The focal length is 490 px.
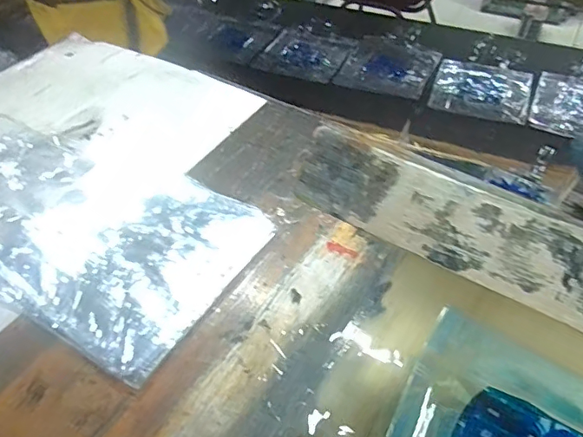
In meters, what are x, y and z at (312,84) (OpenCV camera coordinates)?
(0.063, -0.396, 1.448)

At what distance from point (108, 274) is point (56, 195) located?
16.0 centimetres

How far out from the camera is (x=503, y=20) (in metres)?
2.531

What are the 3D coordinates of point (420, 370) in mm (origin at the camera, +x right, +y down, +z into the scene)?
(127, 150, 484)

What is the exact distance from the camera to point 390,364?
49.7 cm

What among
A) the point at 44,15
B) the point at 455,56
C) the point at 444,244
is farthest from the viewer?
the point at 455,56

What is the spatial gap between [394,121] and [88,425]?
1098 mm

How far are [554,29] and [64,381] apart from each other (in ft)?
8.879

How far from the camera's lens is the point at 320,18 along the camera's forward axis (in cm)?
163.9

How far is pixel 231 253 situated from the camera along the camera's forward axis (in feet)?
1.964

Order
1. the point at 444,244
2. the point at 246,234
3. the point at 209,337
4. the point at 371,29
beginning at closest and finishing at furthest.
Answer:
the point at 444,244 < the point at 209,337 < the point at 246,234 < the point at 371,29

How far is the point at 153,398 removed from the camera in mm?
486

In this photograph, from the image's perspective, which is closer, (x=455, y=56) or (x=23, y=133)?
(x=23, y=133)

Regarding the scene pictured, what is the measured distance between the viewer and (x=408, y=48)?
1.514 m

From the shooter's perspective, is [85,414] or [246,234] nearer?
[85,414]

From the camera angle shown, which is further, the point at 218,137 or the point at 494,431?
the point at 218,137

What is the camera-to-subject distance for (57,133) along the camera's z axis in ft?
2.439

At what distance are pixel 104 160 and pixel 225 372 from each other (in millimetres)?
383

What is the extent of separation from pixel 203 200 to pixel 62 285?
0.200 meters

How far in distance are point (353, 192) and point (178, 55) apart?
1.471 meters

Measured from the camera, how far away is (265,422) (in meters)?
0.468

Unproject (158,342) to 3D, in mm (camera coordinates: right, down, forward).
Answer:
(-141, 131, 521)

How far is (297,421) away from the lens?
0.465 metres
